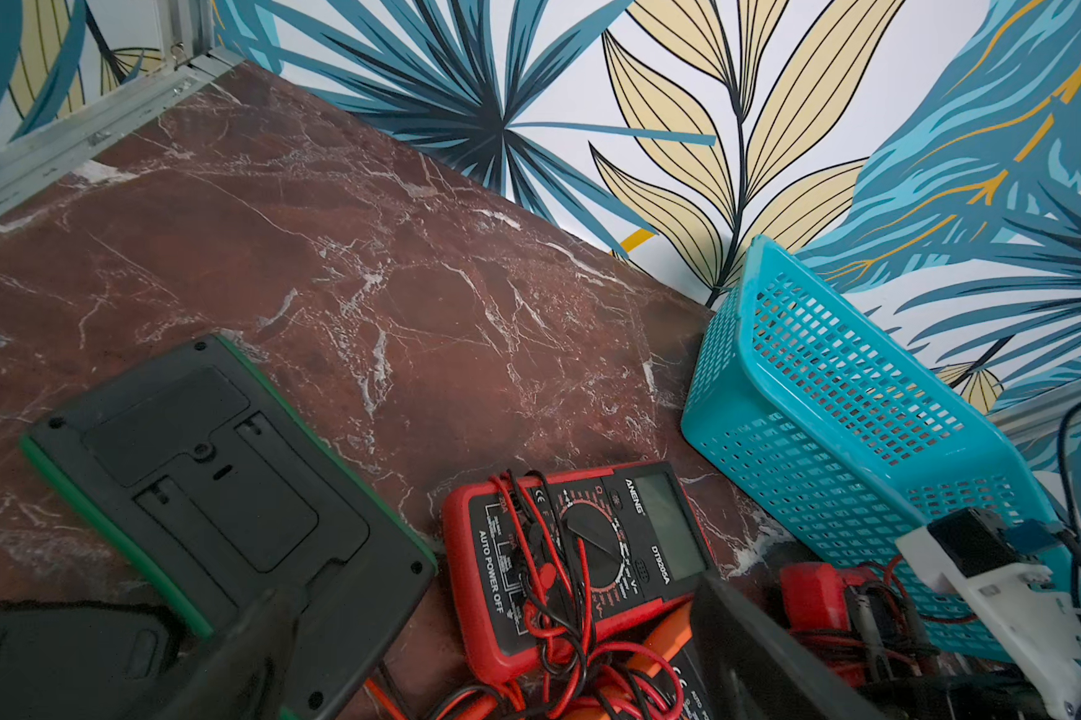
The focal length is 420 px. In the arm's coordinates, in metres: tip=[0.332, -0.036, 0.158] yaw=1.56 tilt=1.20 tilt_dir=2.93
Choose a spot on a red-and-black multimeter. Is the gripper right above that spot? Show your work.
Red-and-black multimeter: at (625, 508)
Spot straight below the gripper: (375, 654)
Error right in the image ≈ 0.149 m
Error up in the image ≈ 0.082 m
Image right, in the arm's axes = (cos(yaw), sin(yaw)) = (cos(1.56), sin(1.56)) = (0.011, 1.000)
Image up, in the arm's axes = (-sin(yaw), cos(yaw)) = (-1.000, 0.011)
Move = error right × image right + error up × image up = 0.149 × (0.011, 1.000) + 0.082 × (-1.000, 0.011) = (-0.080, 0.150) m
Target = tip + move = (0.332, -0.036) + (-0.080, 0.150) = (0.252, 0.114) m
Distance to move = √((-0.080)² + 0.150²) = 0.170 m
Lined up (within 0.02 m)? 0.170 ≥ 0.02, so no
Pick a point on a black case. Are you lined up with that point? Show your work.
Black case: at (183, 456)
Spot straight below the gripper: (375, 654)
Error right in the image ≈ -0.095 m
Error up in the image ≈ 0.065 m
Image right, in the arm's axes = (cos(yaw), sin(yaw)) = (cos(1.56), sin(1.56)) = (0.011, 1.000)
Image up, in the arm's axes = (-sin(yaw), cos(yaw)) = (-1.000, 0.011)
Move = error right × image right + error up × image up = -0.095 × (0.011, 1.000) + 0.065 × (-1.000, 0.011) = (-0.066, -0.094) m
Target = tip + move = (0.332, -0.036) + (-0.066, -0.094) = (0.266, -0.130) m
Distance to move = √((-0.066)² + (-0.094)²) = 0.115 m
Lined up (within 0.02 m)? 0.115 ≥ 0.02, so no
